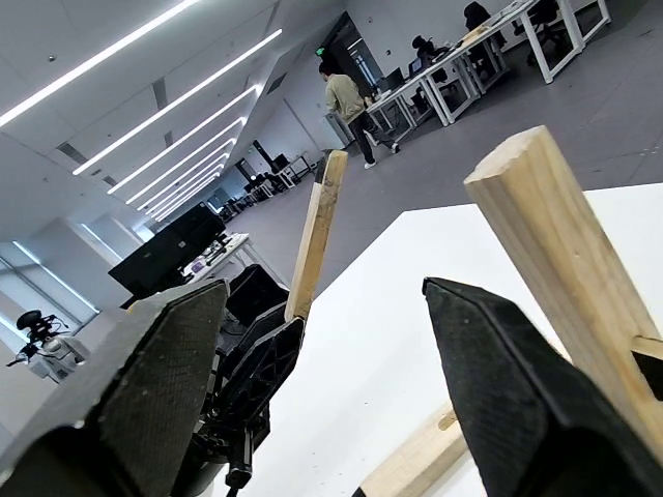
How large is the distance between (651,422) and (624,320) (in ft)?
0.164

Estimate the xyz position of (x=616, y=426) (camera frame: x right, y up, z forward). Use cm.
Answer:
(4.3, -2.4, 4.6)

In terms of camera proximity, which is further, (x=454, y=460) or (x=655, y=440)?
(x=454, y=460)

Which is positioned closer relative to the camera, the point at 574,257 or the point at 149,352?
the point at 149,352

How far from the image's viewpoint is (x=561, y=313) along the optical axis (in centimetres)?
13.5

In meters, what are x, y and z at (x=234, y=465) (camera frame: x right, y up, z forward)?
(-0.057, -0.120, 0.191)

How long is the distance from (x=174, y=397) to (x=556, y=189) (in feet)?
0.477

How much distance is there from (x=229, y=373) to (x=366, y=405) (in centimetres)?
23.8

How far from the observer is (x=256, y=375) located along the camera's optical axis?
19.6 cm

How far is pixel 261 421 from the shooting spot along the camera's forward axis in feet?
0.682

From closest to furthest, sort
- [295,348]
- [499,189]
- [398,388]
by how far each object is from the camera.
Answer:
[499,189]
[295,348]
[398,388]

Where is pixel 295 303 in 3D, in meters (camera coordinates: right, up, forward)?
(-0.020, -0.022, 0.190)

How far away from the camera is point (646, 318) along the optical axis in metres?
0.130

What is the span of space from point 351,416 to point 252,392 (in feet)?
0.800

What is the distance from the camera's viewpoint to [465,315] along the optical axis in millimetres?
75

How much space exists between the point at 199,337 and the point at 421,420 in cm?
31.7

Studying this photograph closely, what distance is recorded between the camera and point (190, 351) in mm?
77

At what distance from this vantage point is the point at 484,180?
0.124 m

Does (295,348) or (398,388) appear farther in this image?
(398,388)

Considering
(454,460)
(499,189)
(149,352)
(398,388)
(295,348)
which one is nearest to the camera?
(149,352)

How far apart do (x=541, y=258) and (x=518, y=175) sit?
34 mm

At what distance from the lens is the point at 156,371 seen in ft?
0.208

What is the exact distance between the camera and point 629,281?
5.08 inches
